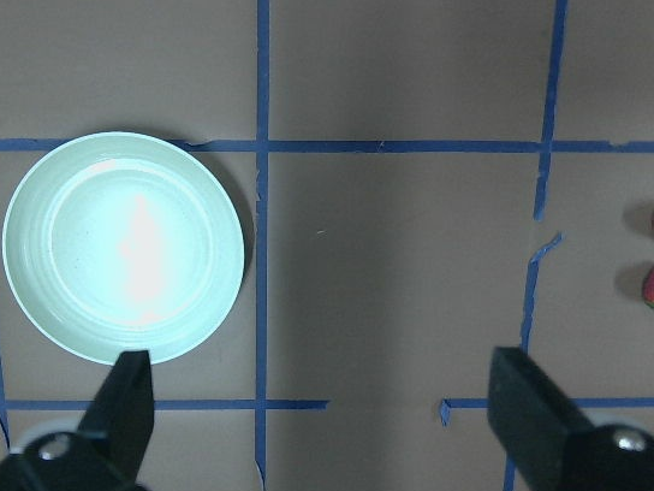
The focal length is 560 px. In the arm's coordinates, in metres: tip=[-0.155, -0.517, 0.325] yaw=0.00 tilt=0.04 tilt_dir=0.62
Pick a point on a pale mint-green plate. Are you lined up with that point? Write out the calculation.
Pale mint-green plate: at (123, 250)
Where the gripper would land: (287, 205)
Offset right in the image: about -0.139 m
Offset up in the image: about -0.036 m
Image right, in the arm's axes = (cos(yaw), sin(yaw)) = (cos(0.00), sin(0.00)) = (1.000, 0.000)
Image up, in the arm's axes = (-sin(yaw), cos(yaw)) = (0.000, 1.000)
Move = offset right * image right + offset up * image up = -0.139 * (1.000, 0.000) + (-0.036) * (0.000, 1.000) = (-0.139, -0.036) m
Target = tip + move = (-0.155, -0.517) + (-0.139, -0.036) = (-0.294, -0.553) m
Distance to move = sqrt((-0.139)^2 + (-0.036)^2) = 0.144 m
Lined up (within 0.02 m)? 0.144 >= 0.02, so no
